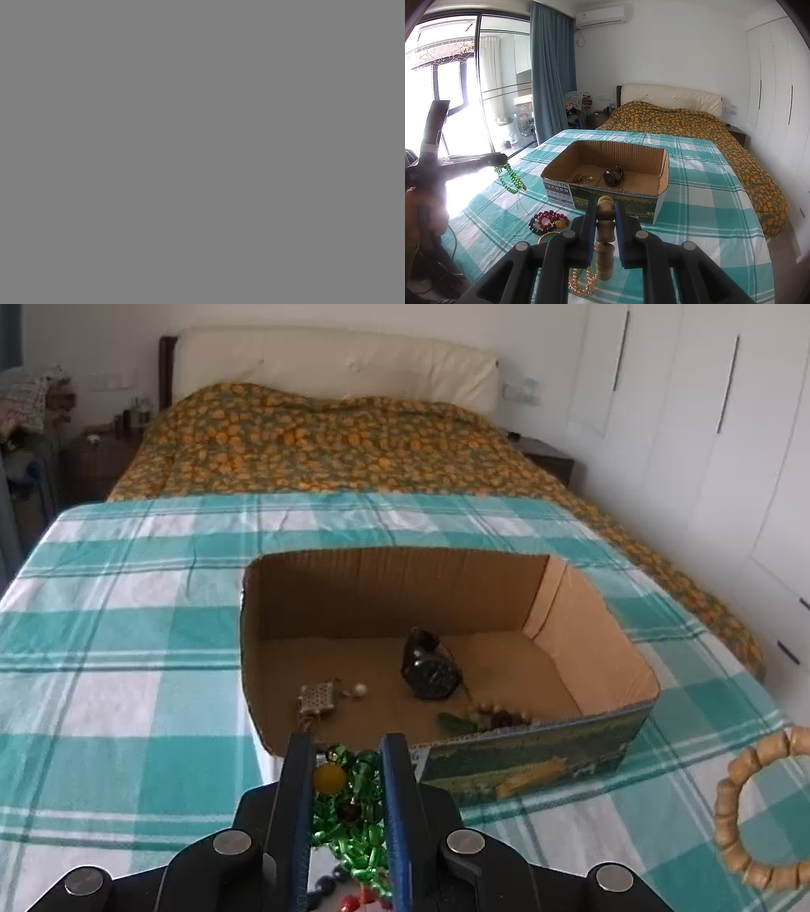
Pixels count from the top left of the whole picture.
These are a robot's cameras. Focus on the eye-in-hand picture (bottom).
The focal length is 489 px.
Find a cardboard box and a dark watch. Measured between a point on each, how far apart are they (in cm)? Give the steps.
Cardboard box: at (601, 645), depth ≈ 38.2 cm
Dark watch: at (429, 673), depth ≈ 39.5 cm
Difference in the image plane ≈ 15.5 cm
Depth difference = 39.5 − 38.2 = 1.3 cm
Straight-line distance = √(difference in the image plane² + depth difference²) = √(15.5² + 1.3²) = 15.6 cm
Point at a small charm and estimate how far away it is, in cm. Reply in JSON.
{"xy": [317, 697], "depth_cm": 37.6}
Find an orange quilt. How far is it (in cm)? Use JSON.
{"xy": [349, 440], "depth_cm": 201.3}
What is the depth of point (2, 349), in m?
1.731
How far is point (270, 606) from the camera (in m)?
0.422
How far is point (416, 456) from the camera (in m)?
2.023
